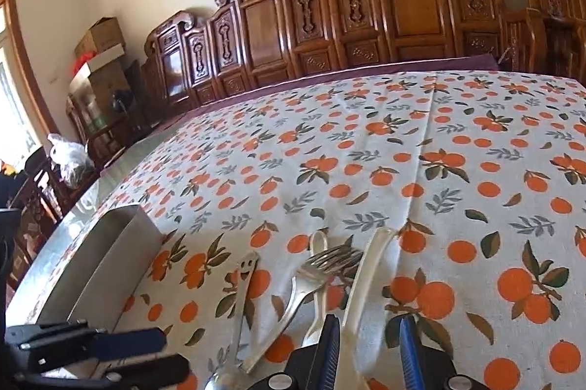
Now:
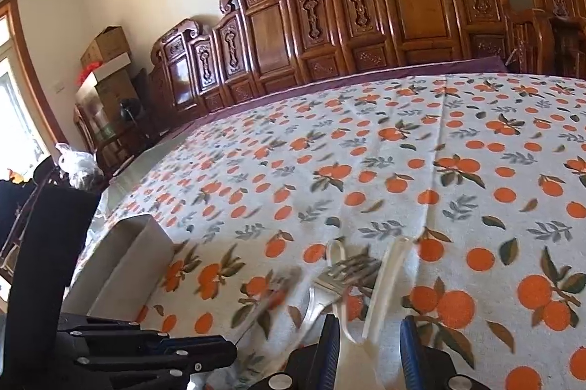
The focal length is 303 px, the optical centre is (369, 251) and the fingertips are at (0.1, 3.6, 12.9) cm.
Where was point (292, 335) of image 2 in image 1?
[274, 323]
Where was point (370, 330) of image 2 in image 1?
[349, 318]
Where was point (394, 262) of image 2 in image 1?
[376, 253]
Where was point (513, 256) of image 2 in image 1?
[495, 249]
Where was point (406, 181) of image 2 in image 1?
[391, 174]
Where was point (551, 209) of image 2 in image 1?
[535, 204]
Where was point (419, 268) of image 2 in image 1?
[401, 259]
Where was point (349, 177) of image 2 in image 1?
[336, 170]
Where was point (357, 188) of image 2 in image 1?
[343, 181]
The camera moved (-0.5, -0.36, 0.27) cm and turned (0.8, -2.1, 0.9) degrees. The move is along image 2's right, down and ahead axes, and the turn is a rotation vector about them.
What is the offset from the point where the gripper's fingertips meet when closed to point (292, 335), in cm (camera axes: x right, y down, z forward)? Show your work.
Match in image 1: (274, 323)
Lens distortion: small
With the camera's turn undone = (274, 323) rotated by (-0.8, 2.1, -0.9) degrees = (287, 328)
Disparity in y = 328 - 335 = -7 px, too small to triangulate
Depth by eye ≈ 19.8 cm
Right of the camera ≈ -5.3 cm
Down from the camera ≈ 5.8 cm
Offset = (right, down, depth) - fingertips = (-5.3, 5.8, 19.8) - (0.1, 3.6, 12.9) = (-5.4, 2.2, 6.9) cm
If I closed now, would that point be between the fingertips? no
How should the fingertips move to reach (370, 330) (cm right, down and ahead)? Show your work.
Match in image 1: (349, 318)
Lens distortion: small
With the camera's turn undone = (349, 318) rotated by (-0.8, 2.1, -0.9) degrees = (361, 323)
Disparity in x = 361 - 370 = -9 px, too small to triangulate
Depth by eye ≈ 17.0 cm
Right of the camera = (x - centre x) * depth / focal length = (370 - 369) * 17.0 / 303 = 0.1 cm
Down from the camera = (y - centre y) * depth / focal length = (330 - 251) * 17.0 / 303 = 4.4 cm
Offset = (right, down, depth) - fingertips = (0.1, 4.4, 17.0) - (0.1, 3.6, 12.9) = (0.0, 0.8, 4.1) cm
If I closed now, would that point be between the fingertips? no
